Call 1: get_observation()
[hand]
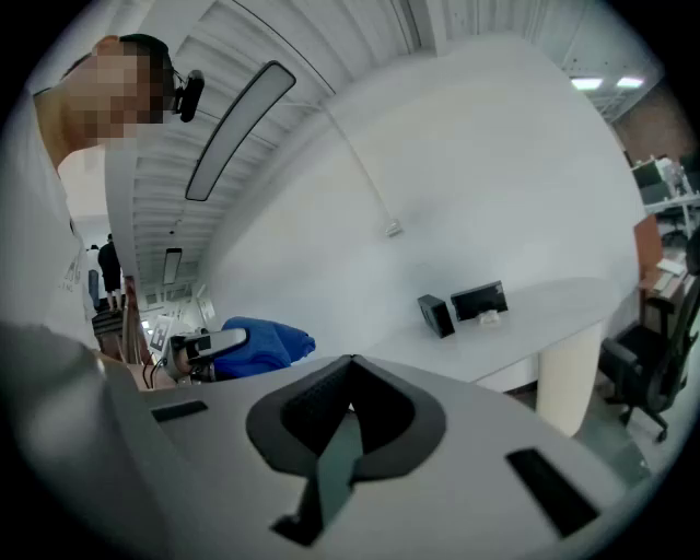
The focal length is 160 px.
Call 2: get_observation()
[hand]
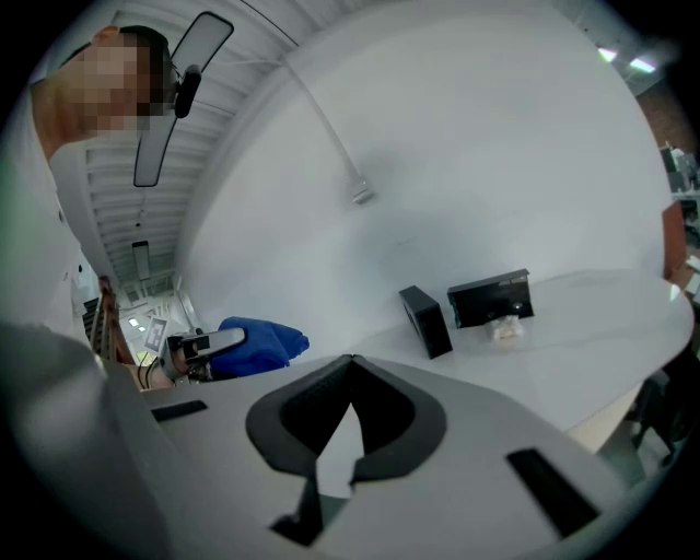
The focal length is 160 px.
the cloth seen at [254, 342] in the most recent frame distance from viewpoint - 20.8cm
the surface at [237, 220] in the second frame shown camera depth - 98.7cm
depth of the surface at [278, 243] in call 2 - 86.6cm
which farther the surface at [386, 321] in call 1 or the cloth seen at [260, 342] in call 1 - the surface at [386, 321] in call 1
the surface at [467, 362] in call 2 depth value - 32.4cm
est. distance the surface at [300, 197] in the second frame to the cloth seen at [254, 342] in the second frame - 72.6cm
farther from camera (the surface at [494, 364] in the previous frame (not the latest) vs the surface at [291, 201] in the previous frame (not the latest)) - the surface at [291, 201] in the previous frame (not the latest)
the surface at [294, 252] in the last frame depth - 83.0cm
